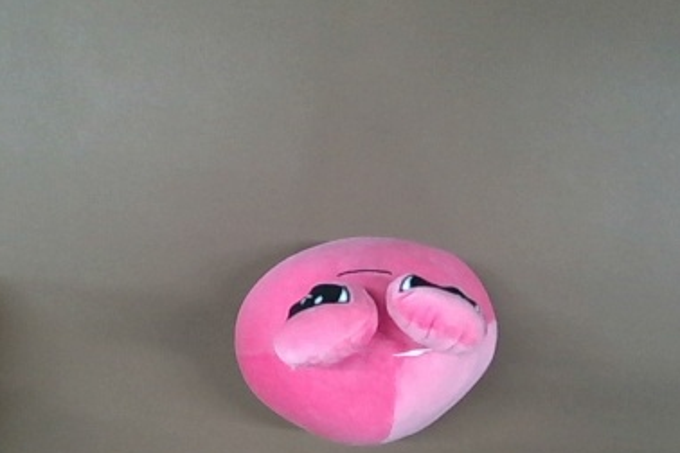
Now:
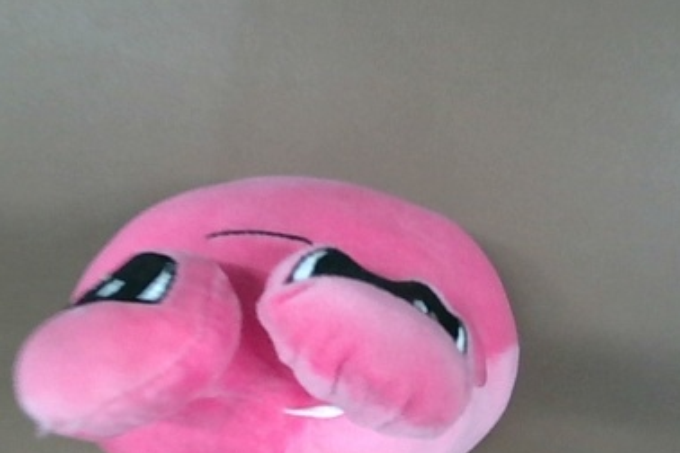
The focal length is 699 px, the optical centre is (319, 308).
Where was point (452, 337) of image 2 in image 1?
[475, 308]
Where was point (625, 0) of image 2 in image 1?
[534, 120]
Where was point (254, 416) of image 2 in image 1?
[378, 359]
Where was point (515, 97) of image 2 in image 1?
[477, 179]
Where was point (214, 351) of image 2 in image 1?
[374, 322]
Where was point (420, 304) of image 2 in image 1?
[458, 296]
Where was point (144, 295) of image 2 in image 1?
[340, 300]
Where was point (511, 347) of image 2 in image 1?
[493, 321]
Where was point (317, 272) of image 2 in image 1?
[413, 285]
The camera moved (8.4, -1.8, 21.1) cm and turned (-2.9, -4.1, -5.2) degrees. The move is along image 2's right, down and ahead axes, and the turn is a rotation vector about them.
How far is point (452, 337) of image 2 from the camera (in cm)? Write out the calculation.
In image 1: (475, 308)
Lens distortion: small
Without the rotation = (475, 308) rotated by (2.9, 4.1, 5.2) degrees = (530, 289)
Shift in x = 530 - 452 = 78 px
Pixels from centre = 530 - 319 = 211 px
Depth = (focal length * move right - pixels from centre * move ahead) / shift = (699 * 8.4 - 211 * 21.1) / 78 = (5871.6 - 4452.1) / 78 = 1419.5 / 78 = 18.2 cm
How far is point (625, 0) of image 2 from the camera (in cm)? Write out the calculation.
In image 1: (534, 120)
Lens distortion: small
Without the rotation = (534, 120) rotated by (2.9, 4.1, 5.2) degrees = (612, 100)
Shift in y = 100 - 0 = 100 px
Pixels from centre = 100 - 308 = -208 px
Depth = (focal length * move down - pixels from centre * move ahead) / shift = (699 * (-1.8) - (-208) * 21.1) / 100 = (-1258.2 - (-4388.8)) / 100 = 3130.6 / 100 = 31.3 cm
